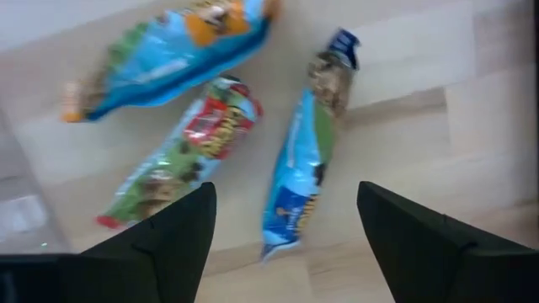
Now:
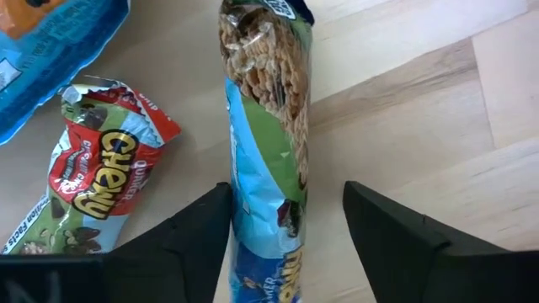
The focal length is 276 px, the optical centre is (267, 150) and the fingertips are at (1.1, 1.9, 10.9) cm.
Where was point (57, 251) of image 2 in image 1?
[176, 176]
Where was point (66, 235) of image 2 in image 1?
[185, 166]
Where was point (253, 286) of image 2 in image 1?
[281, 214]
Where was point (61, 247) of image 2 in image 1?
[180, 174]
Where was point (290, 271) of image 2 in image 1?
[309, 207]
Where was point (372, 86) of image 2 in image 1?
[382, 106]
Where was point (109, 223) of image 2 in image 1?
[211, 163]
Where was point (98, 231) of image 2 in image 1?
[204, 167]
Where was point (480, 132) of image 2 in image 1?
[444, 144]
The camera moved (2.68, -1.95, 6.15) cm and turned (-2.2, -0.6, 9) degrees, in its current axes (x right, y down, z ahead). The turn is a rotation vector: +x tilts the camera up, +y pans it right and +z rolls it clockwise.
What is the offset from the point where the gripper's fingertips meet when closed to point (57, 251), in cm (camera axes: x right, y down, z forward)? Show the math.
Same point in image 1: (176, 176)
Lens distortion: small
With the camera's turn undone = (176, 176) rotated by (2.2, 0.6, -9) degrees = (184, 179)
Parallax in x = 184 - 57 = 127 px
Pixels from centre = 184 - 267 = -83 px
Depth = (focal length * move right - pixels from centre * move ahead) / parallax = (276 * 2.68 - (-83) * 6.15) / 127 = (739.68 - (-510.45)) / 127 = 1250.13 / 127 = 9.8 cm
Right of the camera = (x - centre x) * depth / focal length = (57 - 267) * 9.8 / 276 = -7.5 cm
Down from the camera = (y - centre y) * depth / focal length = (251 - 150) * 9.8 / 276 = 3.6 cm
Offset = (right, down, depth) - fingertips = (-7.5, 3.6, 9.8) - (1.1, 1.9, 10.9) = (-8.6, 1.7, -1.1) cm
Is that point where the fingertips would close? no
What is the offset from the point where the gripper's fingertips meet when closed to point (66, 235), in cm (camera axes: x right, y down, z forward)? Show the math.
Same point in image 1: (185, 166)
Lens distortion: small
With the camera's turn undone = (185, 166) rotated by (2.2, 0.6, -9) degrees = (191, 168)
Parallax in x = 191 - 66 = 125 px
Pixels from centre = 191 - 267 = -76 px
Depth = (focal length * move right - pixels from centre * move ahead) / parallax = (276 * 2.68 - (-76) * 6.15) / 125 = (739.68 - (-467.4)) / 125 = 1207.08 / 125 = 9.7 cm
Right of the camera ~ -7.2 cm
Down from the camera ~ 3.0 cm
Offset = (right, down, depth) - fingertips = (-7.2, 3.0, 9.7) - (1.1, 1.9, 10.9) = (-8.3, 1.1, -1.2) cm
Is that point where the fingertips would close? no
